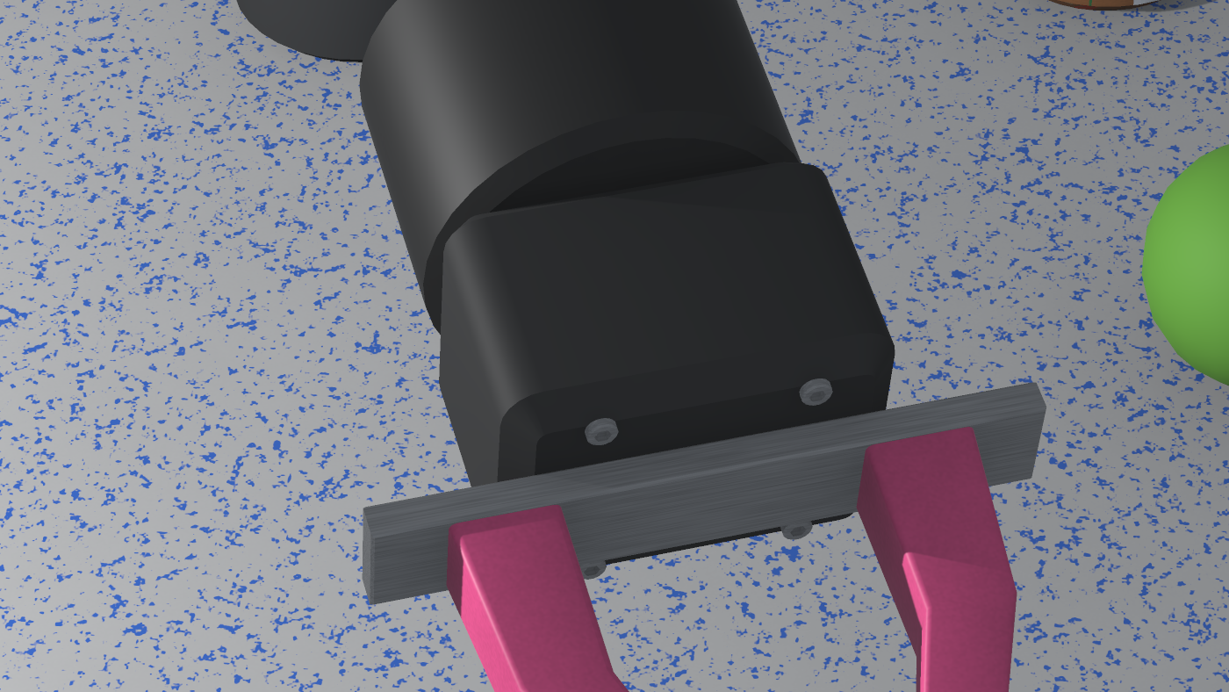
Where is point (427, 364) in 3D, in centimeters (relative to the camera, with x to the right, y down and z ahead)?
(-4.5, 0.5, 103.5)

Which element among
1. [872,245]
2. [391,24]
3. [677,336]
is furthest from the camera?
[872,245]

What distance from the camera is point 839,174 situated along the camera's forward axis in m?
1.086

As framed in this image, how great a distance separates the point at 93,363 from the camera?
1037 millimetres

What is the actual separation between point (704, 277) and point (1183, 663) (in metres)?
0.324

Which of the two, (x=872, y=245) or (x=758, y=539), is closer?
(x=758, y=539)

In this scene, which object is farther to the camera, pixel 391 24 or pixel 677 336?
pixel 391 24

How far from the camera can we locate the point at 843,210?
42.35 inches

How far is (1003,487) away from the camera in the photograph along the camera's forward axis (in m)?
1.002

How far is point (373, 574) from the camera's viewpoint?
658mm

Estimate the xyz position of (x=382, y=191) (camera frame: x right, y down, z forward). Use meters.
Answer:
(-0.058, -0.039, 1.083)

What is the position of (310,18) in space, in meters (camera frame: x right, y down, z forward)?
(-0.078, -0.084, 1.109)

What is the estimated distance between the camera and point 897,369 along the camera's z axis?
3.388 ft

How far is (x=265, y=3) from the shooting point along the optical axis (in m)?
1.116

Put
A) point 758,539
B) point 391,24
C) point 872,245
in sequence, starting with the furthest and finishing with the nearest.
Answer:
point 872,245, point 758,539, point 391,24

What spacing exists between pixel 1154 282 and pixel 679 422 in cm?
36.7

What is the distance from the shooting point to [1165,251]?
1.002 meters

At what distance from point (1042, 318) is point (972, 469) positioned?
0.383m

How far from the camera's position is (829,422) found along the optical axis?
0.669 m

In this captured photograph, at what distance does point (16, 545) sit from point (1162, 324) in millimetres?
270

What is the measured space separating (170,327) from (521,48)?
0.374 m

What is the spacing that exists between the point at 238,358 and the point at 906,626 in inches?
15.75
